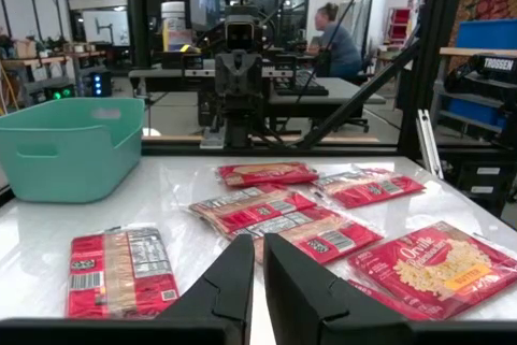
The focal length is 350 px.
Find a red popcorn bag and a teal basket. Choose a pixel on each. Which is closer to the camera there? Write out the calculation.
Red popcorn bag: at (123, 286), depth ~ 33.6 cm
Teal basket: at (66, 142), depth ~ 46.2 cm
Comparison: 33.6 < 46.2
Closer: red popcorn bag
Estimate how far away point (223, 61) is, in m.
0.52
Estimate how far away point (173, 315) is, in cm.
6.0
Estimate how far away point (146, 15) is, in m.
1.06
